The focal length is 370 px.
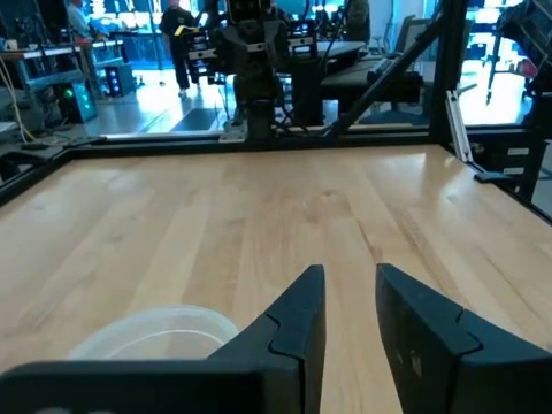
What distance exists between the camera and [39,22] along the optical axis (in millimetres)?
4560

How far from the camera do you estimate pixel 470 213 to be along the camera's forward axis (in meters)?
0.46

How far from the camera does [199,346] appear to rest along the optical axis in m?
0.26

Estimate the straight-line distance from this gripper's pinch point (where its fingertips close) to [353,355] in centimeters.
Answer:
19.1

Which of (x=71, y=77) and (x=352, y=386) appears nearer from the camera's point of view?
(x=352, y=386)

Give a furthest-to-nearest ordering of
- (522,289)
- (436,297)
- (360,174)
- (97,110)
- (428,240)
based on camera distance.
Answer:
(97,110), (360,174), (428,240), (522,289), (436,297)

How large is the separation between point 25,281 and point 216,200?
9.35 inches

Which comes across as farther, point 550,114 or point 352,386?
point 550,114

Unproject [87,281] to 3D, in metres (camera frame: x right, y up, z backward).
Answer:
(-0.185, -0.074, -0.388)

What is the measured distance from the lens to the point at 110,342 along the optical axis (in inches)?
9.60

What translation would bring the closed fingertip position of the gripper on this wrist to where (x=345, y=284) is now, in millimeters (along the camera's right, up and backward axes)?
(45, -54, -241)

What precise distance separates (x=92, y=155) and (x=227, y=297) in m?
0.54

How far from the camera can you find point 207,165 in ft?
2.25

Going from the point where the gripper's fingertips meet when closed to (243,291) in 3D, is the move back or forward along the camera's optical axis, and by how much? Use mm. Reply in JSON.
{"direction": "forward", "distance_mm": 245}

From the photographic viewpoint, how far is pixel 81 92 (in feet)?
16.32

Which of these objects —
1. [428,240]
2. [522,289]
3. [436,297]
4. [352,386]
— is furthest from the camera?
[428,240]

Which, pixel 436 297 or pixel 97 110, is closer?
pixel 436 297

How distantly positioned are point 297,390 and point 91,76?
5.99m

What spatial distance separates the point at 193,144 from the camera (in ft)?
2.45

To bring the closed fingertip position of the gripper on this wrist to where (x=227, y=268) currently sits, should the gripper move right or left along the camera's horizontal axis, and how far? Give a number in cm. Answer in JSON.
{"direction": "left", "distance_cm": 7.0}

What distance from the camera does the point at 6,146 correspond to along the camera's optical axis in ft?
13.17

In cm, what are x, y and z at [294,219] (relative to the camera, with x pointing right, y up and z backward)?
(2.5, -1.6, -47.7)

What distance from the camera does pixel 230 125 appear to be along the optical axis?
845 millimetres

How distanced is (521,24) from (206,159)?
0.76 meters

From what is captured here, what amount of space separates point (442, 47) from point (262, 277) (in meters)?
0.57

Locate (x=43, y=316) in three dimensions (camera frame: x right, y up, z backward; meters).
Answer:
(-0.202, -0.096, -0.344)

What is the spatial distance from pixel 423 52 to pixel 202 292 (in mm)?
602
